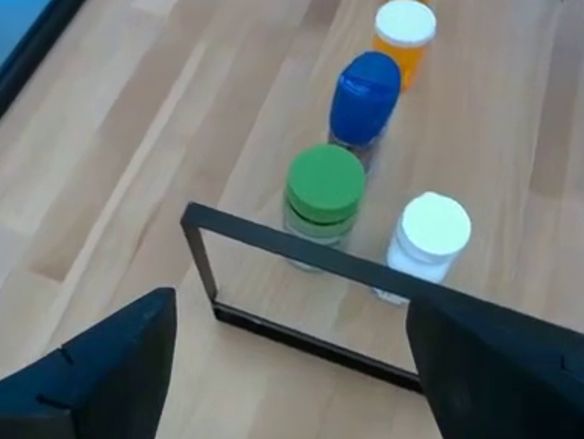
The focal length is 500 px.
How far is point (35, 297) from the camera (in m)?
0.41
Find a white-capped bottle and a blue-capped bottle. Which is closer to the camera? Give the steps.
White-capped bottle: at (433, 230), depth: about 28.2 cm
Blue-capped bottle: at (369, 83), depth: about 31.6 cm
Comparison: 28.2 < 31.6
Answer: white-capped bottle
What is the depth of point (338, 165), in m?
0.29
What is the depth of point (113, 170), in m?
0.46
